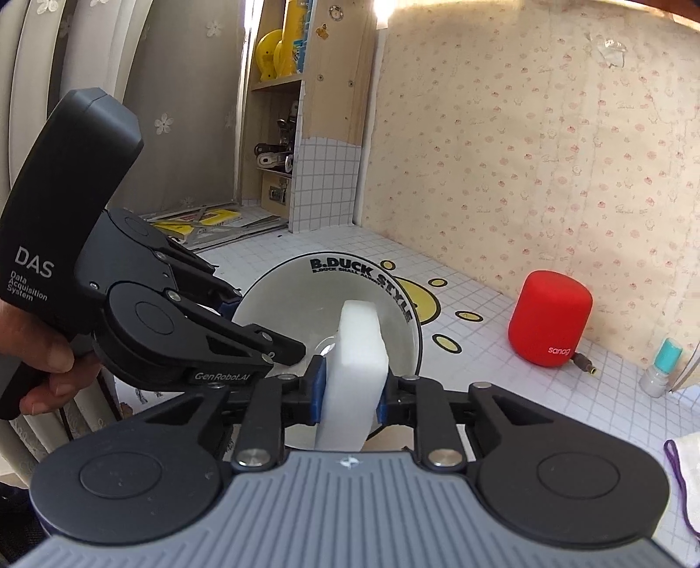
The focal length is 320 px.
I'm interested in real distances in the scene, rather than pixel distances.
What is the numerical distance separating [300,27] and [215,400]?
0.587 metres

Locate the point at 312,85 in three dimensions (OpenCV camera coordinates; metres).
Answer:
(-0.058, -0.307, 0.432)

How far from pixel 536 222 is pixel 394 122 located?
0.275 m

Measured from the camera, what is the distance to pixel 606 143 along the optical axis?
0.849ft

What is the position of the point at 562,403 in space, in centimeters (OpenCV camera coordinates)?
(18.7, 10.5, 23.1)

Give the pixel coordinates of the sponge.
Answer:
(361, 345)

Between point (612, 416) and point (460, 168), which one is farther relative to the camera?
point (460, 168)

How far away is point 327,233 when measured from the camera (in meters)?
0.545

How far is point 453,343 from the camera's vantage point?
1.000 ft

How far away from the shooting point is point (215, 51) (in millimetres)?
455

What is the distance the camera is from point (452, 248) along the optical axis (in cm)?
47.1

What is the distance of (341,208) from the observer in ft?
1.888

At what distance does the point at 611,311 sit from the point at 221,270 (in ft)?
1.588

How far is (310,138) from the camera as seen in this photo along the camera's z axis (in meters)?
0.473

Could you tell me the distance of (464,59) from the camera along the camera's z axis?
0.359 m

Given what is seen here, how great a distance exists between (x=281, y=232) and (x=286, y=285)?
1.116 feet

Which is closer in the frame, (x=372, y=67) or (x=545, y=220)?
(x=545, y=220)

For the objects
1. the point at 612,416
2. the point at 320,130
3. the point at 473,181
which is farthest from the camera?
the point at 320,130
